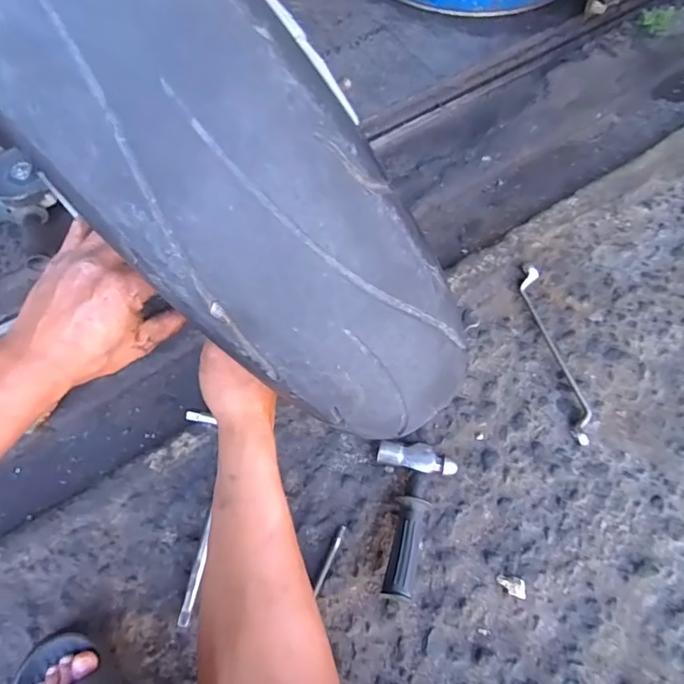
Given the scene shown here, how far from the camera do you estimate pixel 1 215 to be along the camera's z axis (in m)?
0.719

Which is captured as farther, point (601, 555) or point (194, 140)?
point (601, 555)

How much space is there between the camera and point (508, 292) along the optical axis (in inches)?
29.97

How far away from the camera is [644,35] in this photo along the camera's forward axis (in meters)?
0.989

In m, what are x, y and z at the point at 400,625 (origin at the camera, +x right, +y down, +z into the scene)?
(0.072, 0.351, 0.591)

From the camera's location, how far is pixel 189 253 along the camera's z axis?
0.713ft

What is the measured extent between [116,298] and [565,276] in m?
0.679

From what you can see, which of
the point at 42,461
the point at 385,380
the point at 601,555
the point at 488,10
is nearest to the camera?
the point at 385,380

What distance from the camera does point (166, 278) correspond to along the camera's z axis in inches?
9.08

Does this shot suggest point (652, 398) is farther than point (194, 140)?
Yes

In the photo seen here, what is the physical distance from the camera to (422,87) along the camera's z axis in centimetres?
89.8

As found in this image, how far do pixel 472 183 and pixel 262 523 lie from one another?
714 mm

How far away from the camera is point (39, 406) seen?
321 mm

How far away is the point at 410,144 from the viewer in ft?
2.887

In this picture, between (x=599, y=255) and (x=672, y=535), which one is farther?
(x=599, y=255)

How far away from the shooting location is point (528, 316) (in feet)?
2.421

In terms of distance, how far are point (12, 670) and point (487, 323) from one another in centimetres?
76.6

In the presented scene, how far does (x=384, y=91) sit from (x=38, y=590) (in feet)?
3.085

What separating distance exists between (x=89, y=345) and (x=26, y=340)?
0.039 meters

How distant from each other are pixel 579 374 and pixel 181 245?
645mm

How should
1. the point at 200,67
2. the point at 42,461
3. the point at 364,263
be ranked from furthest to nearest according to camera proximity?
1. the point at 42,461
2. the point at 364,263
3. the point at 200,67

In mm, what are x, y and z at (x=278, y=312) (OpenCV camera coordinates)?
(-32, -15, 235)

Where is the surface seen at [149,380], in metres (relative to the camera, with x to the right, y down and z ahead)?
(-0.290, 0.057, 0.717)
